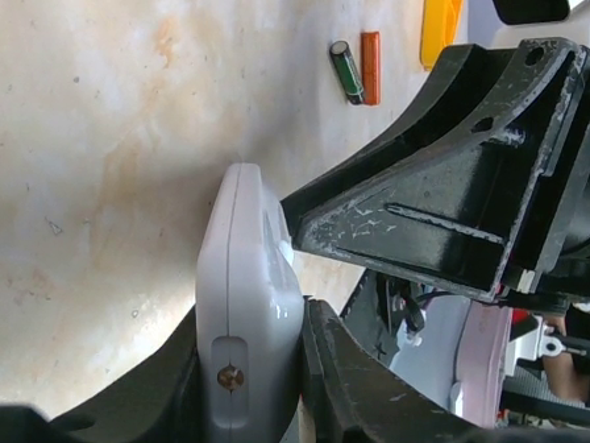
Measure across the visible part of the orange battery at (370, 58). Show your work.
True size ≈ 4.2 cm
Edges: (370, 32), (370, 104)
Apparent size = 104 − 32 = 72 px
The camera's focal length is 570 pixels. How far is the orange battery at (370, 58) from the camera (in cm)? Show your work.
Depth = focal length × true size / apparent size = 570 × 4.2 / 72 = 33.2 cm
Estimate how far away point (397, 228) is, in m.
0.215
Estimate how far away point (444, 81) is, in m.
0.251
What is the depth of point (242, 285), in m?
0.104
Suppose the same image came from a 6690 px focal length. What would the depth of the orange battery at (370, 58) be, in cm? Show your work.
Depth = focal length × true size / apparent size = 6690 × 4.2 / 72 = 390.2 cm
